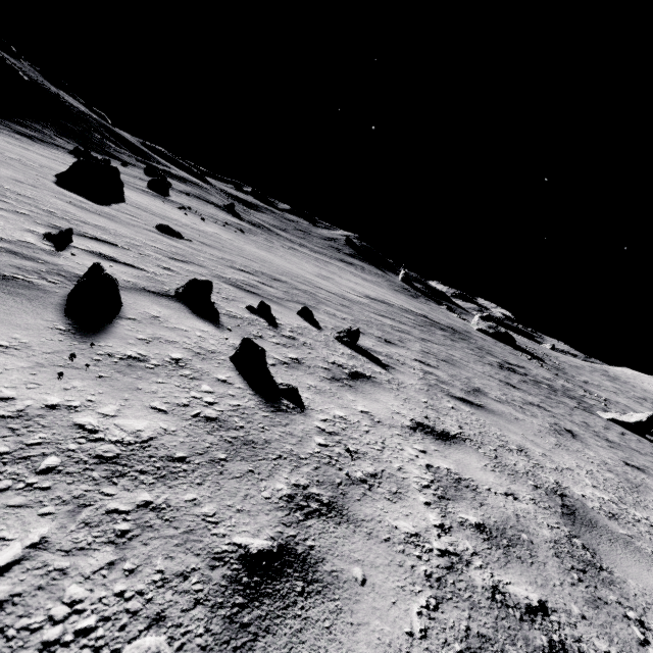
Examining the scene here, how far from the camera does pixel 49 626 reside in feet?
2.29

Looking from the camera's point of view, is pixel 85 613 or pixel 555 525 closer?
pixel 85 613

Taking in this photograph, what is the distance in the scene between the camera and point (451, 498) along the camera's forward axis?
195 centimetres

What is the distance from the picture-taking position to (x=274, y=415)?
1996 mm

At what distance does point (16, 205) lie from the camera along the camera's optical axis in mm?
4461

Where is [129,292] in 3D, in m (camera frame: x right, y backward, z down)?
(-1.84, -3.04, -0.32)

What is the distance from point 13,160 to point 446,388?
46.2 feet

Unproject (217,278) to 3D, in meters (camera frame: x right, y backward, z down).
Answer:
(-1.96, -5.90, -0.88)

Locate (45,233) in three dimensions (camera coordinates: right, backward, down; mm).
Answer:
(-3136, -3643, -1042)

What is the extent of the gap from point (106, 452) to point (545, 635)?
179 centimetres

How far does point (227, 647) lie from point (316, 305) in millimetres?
7656

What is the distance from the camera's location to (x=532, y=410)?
731 cm

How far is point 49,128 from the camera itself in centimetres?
3694

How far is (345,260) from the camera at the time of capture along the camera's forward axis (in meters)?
69.8

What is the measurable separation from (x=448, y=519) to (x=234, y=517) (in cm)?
117

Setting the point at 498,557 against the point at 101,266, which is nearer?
the point at 498,557

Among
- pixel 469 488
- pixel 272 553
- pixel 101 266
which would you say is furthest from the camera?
pixel 101 266

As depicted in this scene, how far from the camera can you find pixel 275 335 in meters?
3.85

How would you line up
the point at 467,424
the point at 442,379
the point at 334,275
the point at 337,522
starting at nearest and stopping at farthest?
the point at 337,522 < the point at 467,424 < the point at 442,379 < the point at 334,275

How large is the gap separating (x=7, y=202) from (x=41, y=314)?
12.8 ft

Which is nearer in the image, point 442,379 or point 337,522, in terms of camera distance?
point 337,522

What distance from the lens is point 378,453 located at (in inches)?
82.7

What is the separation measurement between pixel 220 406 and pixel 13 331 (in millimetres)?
1110
